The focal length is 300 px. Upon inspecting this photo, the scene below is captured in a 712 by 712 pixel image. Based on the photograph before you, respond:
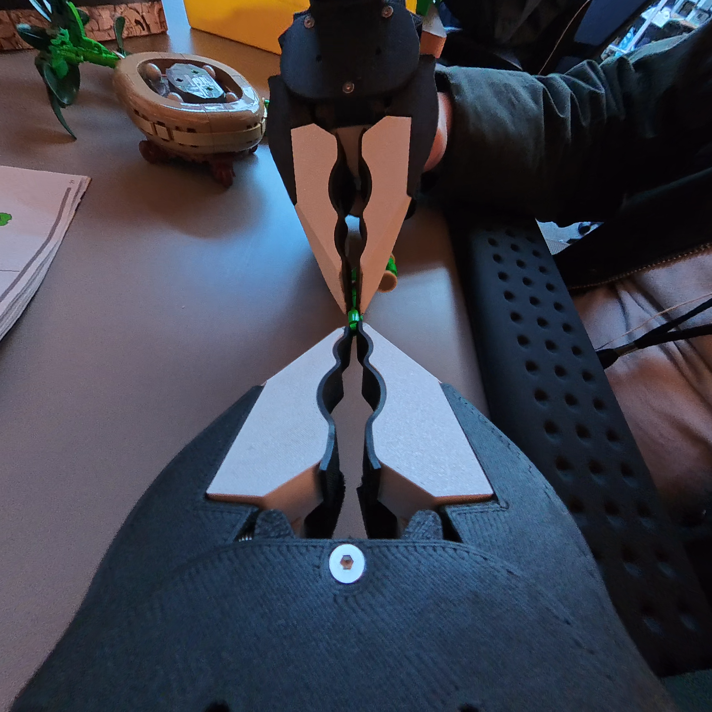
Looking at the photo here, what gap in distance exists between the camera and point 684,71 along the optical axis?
0.228 meters

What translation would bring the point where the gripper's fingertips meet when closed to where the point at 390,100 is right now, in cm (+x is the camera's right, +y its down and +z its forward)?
(1.9, -12.0, 0.4)

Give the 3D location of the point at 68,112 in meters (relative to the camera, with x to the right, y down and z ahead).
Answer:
(-0.240, -0.204, 0.250)

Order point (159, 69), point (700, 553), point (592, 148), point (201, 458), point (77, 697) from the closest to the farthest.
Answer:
1. point (77, 697)
2. point (201, 458)
3. point (700, 553)
4. point (159, 69)
5. point (592, 148)

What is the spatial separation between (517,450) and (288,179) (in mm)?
163

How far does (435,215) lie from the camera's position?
0.309 metres

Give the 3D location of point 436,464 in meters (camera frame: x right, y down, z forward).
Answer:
(0.019, 0.026, 0.071)

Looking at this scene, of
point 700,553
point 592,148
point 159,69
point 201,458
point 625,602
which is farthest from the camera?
point 592,148

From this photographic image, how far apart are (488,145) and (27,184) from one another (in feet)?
1.127

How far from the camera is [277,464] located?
71 millimetres

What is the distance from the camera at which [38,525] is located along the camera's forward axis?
12.2 cm

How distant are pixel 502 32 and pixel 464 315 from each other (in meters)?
0.959

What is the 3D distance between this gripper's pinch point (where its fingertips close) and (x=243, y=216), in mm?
160

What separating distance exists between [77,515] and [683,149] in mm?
472

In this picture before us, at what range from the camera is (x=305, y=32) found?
15.5 centimetres

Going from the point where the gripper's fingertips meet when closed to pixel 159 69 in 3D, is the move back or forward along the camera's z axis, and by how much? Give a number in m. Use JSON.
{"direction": "forward", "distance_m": 0.074}

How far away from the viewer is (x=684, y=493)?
246 mm

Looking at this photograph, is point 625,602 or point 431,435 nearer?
point 431,435

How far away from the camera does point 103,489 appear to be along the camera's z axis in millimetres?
133

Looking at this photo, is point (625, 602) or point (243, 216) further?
point (243, 216)

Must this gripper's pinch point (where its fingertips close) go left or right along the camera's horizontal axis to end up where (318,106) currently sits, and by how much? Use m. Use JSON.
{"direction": "left", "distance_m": 0.019}

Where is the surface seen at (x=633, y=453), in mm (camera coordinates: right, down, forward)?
(177, 62, 191)

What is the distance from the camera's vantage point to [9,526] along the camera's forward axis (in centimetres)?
12.0

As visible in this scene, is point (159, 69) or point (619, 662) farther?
point (159, 69)

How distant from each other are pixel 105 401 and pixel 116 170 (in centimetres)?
19.5

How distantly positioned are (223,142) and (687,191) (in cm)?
36.9

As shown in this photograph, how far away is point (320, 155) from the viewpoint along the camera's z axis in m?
0.157
